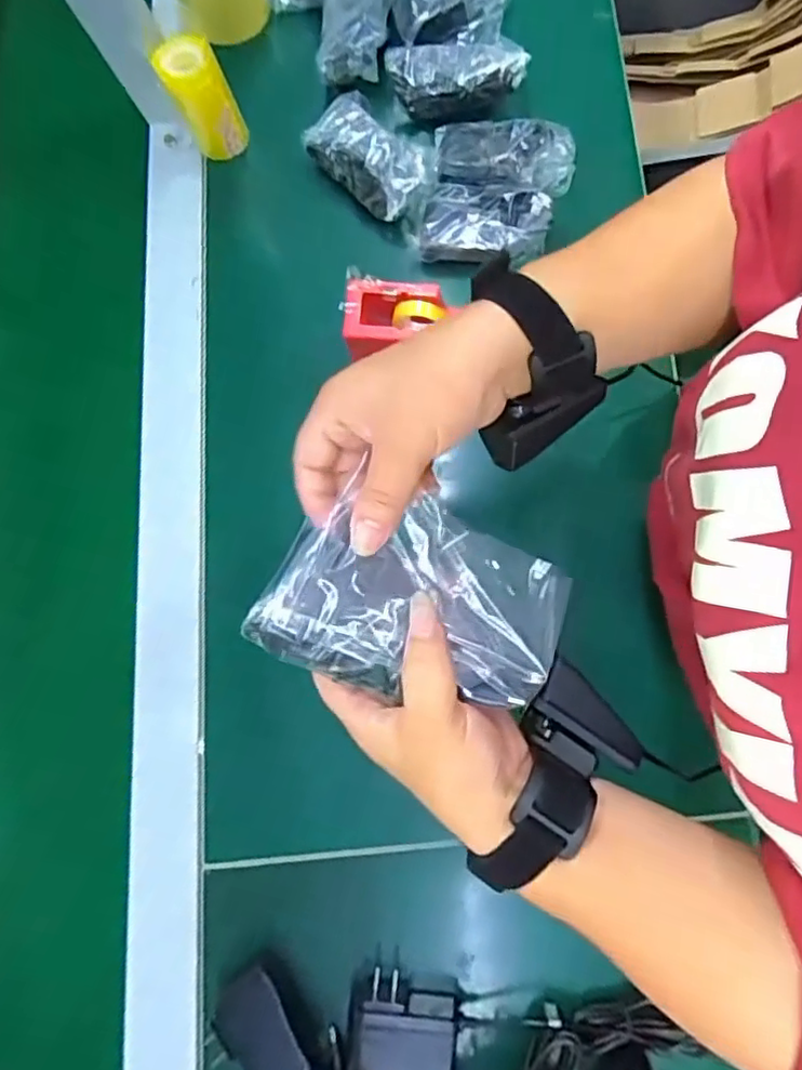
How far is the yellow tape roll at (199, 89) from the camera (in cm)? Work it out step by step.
Edges: (171, 36), (232, 159)
Real span ~ 11.8 cm
Apparent span = sqrt((232 - 171)**2 + (159 - 36)**2) = 137 px
Focal length ~ 660 px
Distance from the camera = focal length * real span / apparent span = 660 * 11.8 / 137 = 56.8 cm
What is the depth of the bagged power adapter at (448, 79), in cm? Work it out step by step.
Edges: (386, 74), (530, 62)
Real span ~ 13.3 cm
Apparent span = sqrt((530 - 386)**2 + (74 - 62)**2) = 144 px
Distance from the camera = focal length * real span / apparent span = 660 * 13.3 / 144 = 61.0 cm
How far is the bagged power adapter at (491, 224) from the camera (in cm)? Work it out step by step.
Edges: (419, 222), (549, 227)
Real span ~ 11.3 cm
Apparent span = sqrt((549 - 419)**2 + (227 - 222)**2) = 130 px
Distance from the camera = focal length * real span / apparent span = 660 * 11.3 / 130 = 57.4 cm
